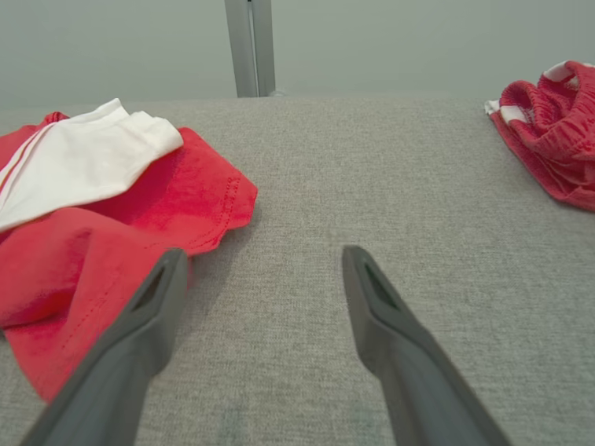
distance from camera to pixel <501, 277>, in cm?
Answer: Close to 19.1cm.
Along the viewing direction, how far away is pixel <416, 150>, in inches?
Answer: Depth: 11.0in.
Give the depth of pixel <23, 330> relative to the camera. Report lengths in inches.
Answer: About 6.1in.
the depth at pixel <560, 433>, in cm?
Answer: Roughly 14.0cm from the viewpoint.
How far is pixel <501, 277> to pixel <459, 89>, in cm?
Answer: Somewhere around 61.0cm.
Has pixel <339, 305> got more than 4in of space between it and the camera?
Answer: yes
